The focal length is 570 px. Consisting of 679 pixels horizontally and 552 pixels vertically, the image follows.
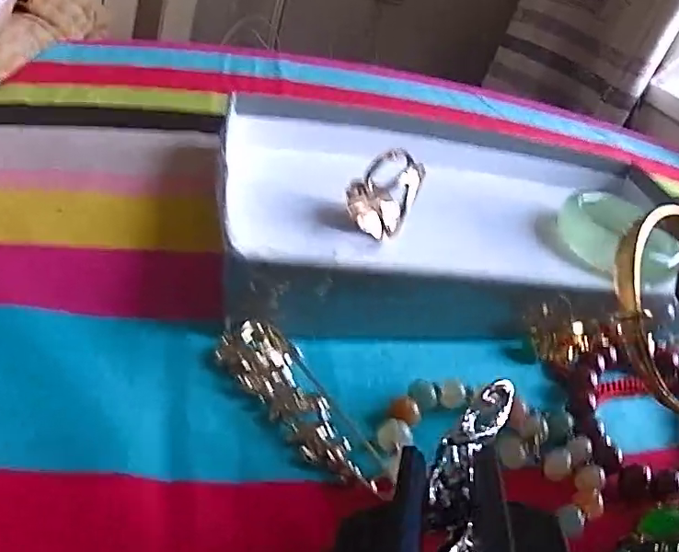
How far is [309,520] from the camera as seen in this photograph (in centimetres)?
14.0

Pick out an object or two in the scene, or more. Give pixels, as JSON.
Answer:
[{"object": "gold chain", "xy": [287, 393]}, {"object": "silver chain ornament", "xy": [485, 420]}]

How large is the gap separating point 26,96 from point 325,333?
0.321 m

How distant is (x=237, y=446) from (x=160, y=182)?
0.169 metres

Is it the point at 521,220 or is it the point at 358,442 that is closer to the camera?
the point at 358,442

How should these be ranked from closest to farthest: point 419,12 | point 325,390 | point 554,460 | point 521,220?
point 554,460
point 325,390
point 521,220
point 419,12

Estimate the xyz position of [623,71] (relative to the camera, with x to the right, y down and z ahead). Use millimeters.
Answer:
(422, -329, 760)

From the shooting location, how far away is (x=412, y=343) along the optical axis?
0.210 m

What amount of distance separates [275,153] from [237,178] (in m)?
0.042

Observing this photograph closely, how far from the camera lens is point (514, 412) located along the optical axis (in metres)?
0.172

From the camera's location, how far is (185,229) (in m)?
0.248

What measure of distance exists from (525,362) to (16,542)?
186mm

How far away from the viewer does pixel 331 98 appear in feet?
1.501

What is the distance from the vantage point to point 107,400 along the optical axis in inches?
6.34

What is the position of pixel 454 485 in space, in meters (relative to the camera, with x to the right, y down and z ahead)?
(0.025, 0.046, 0.118)

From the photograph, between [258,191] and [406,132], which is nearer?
[258,191]

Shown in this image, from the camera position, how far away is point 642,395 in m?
0.206

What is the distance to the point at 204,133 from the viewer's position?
1.124 ft
